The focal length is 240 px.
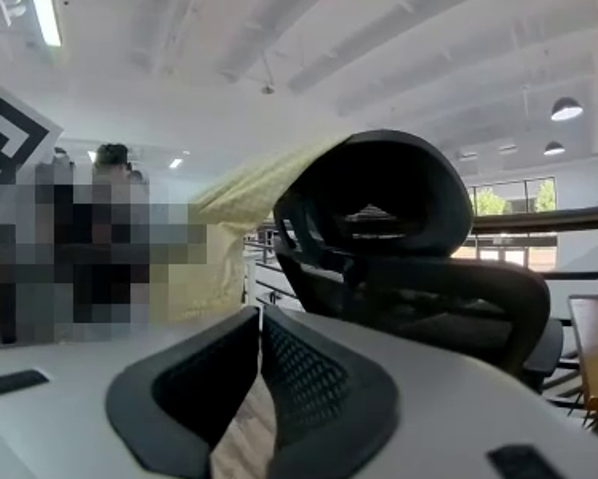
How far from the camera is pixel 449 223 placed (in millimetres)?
257

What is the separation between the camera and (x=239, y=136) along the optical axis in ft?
13.435

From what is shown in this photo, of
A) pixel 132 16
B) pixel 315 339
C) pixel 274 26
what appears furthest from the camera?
pixel 274 26

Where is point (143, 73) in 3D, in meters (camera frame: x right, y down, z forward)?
(-2.406, -2.519, 2.691)

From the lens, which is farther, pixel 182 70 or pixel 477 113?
pixel 477 113

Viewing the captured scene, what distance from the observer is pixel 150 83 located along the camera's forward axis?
2825 mm

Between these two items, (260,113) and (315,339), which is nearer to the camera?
(315,339)

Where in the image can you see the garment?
(242, 186)

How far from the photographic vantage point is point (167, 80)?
9.634ft

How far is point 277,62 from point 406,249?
403.4cm

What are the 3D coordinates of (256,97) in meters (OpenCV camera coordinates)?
(-0.736, -2.587, 3.856)

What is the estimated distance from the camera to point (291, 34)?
2577 millimetres

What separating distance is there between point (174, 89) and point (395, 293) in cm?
427.6

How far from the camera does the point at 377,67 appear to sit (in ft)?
11.049

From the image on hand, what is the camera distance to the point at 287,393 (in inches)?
3.72

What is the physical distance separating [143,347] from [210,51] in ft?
13.039

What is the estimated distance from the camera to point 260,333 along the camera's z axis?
0.107m

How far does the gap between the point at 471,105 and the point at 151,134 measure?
19.864ft
